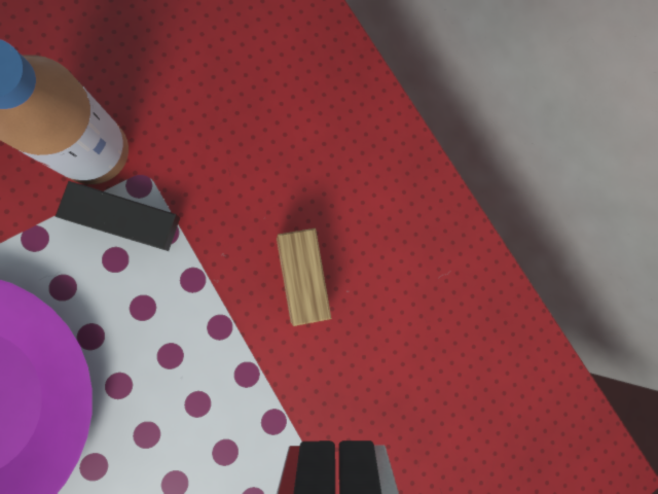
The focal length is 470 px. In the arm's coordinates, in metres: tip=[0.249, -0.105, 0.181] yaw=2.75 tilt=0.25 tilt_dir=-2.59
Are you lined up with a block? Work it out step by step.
Block: pixel (303, 277)
Going straight down, the gripper lands at: (287, 347)
Offset right in the picture ≈ 0.010 m
Offset up in the picture ≈ 0.053 m
Picture right, in the arm's axes = (cos(yaw), sin(yaw)) = (cos(2.75), sin(2.75)) = (-0.924, 0.382)
Picture up, in the arm's axes = (-sin(yaw), cos(yaw)) = (-0.382, -0.924)
Move = offset right × picture right + offset up × picture up = 0.010 × (-0.924, 0.382) + 0.053 × (-0.382, -0.924) = (-0.029, -0.045) m
Goal = tip + move = (0.249, -0.105) + (-0.029, -0.045) = (0.220, -0.150) m
Length of the move = √((-0.029)² + (-0.045)²) = 0.054 m
Lined up (within 0.02 m)? 0.054 ≥ 0.02, so no
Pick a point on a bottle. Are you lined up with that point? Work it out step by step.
Bottle: pixel (57, 119)
Going straight down, the gripper lands at: (287, 347)
Offset right in the picture ≈ -0.129 m
Offset up in the picture ≈ 0.137 m
Picture right, in the arm's axes = (cos(yaw), sin(yaw)) = (cos(2.75), sin(2.75)) = (-0.924, 0.382)
Picture up, in the arm's axes = (-sin(yaw), cos(yaw)) = (-0.382, -0.924)
Move = offset right × picture right + offset up × picture up = -0.129 × (-0.924, 0.382) + 0.137 × (-0.382, -0.924) = (0.067, -0.176) m
Goal = tip + move = (0.249, -0.105) + (0.067, -0.176) = (0.316, -0.281) m
Length of the move = √(0.067² + (-0.176)²) = 0.188 m
Lined up (within 0.02 m)? 0.188 ≥ 0.02, so no
